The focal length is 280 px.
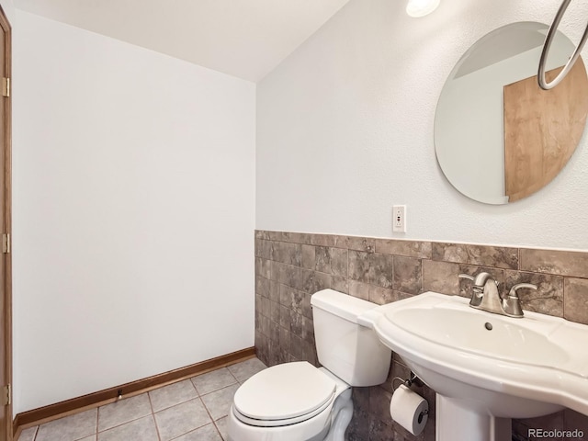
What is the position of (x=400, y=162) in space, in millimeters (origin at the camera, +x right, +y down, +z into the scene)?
(487, -268, 1264)

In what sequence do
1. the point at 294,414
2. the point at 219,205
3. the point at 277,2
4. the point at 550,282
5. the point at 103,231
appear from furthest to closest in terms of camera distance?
the point at 219,205
the point at 103,231
the point at 277,2
the point at 294,414
the point at 550,282

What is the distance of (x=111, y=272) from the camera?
185 centimetres

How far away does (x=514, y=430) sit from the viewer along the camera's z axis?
0.88m

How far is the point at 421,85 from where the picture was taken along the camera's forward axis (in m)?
1.18

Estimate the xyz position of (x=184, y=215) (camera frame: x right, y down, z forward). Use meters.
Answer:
(-0.84, -0.04, 2.11)

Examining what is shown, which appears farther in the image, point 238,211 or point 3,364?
point 238,211

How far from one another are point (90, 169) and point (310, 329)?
1.76 m

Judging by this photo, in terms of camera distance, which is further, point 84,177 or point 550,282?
point 84,177

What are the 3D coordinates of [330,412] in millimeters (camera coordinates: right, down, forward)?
(153, 807, 1161)

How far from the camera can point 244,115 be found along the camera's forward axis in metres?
2.38

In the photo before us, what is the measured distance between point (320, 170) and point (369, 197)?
1.43ft

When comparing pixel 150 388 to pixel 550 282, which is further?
pixel 150 388

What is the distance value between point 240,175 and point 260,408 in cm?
173

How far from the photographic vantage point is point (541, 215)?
33.8 inches

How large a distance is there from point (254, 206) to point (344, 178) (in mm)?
1092

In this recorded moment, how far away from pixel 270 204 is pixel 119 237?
1.08 meters

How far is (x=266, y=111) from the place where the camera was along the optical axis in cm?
227

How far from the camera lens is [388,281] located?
1286 mm

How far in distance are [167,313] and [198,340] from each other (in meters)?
0.34

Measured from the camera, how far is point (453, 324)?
3.06 ft

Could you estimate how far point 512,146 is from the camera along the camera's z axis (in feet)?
3.11

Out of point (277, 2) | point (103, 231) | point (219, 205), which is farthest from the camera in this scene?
point (219, 205)
